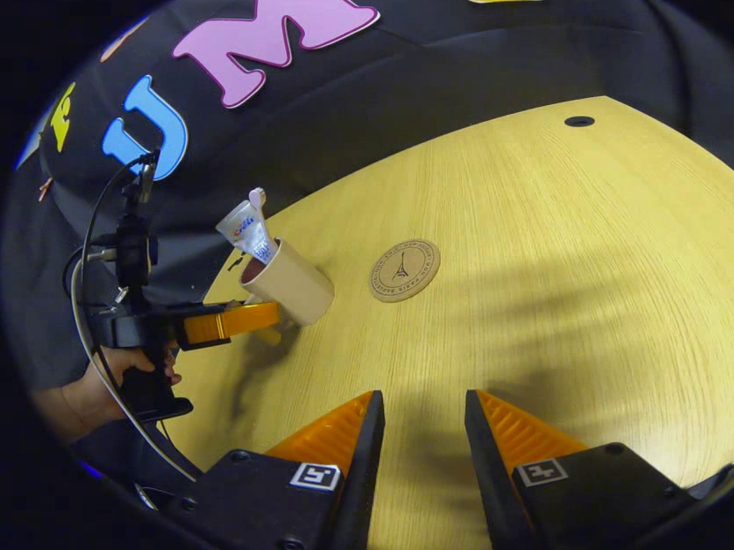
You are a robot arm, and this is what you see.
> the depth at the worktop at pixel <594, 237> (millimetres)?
Around 189 millimeters.
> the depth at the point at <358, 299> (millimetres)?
Around 330 millimeters.
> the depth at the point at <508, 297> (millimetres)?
Around 213 millimeters.
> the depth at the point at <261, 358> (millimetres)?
Around 372 millimeters.
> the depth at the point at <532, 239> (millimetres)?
Around 233 millimeters.
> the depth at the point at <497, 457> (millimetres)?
Around 75 millimeters.
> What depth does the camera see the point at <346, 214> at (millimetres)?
The camera is 505 millimeters from the point at <346, 214>.
